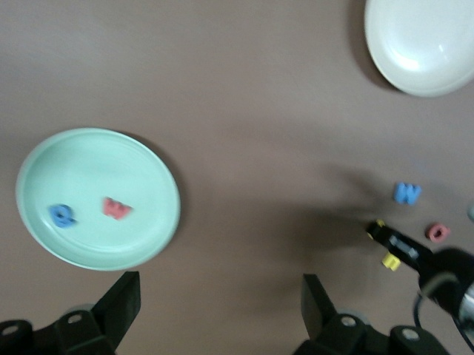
Which of left or right would make the claim 'the small blue foam letter at (x=407, y=192) isn't on the gripper's ___' the truth, judging by the camera view? Answer: left
If only the left half of the picture were blacked out, would the small blue foam letter at (x=407, y=192) be mostly blacked out too? Answer: no
Would turning the camera left swing it toward or away from the plate at (x=98, y=196)? Answer: toward
